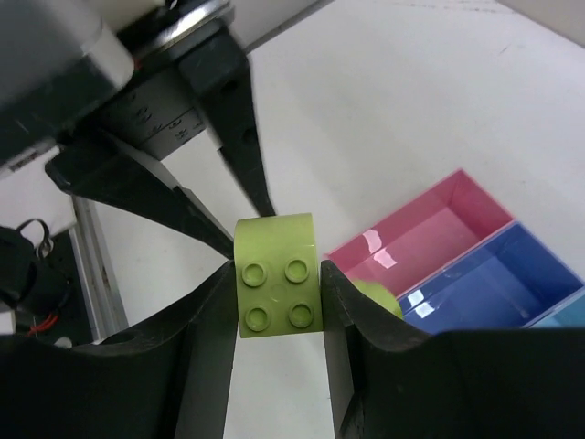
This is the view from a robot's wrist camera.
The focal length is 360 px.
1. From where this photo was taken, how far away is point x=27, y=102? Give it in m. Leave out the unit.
0.062
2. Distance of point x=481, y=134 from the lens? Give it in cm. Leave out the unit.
44.7
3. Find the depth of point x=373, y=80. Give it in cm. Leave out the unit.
53.4
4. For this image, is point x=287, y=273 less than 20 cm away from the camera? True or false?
True
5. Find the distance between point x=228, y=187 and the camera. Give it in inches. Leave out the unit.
20.3
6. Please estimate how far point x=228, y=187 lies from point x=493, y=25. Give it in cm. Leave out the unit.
45.3
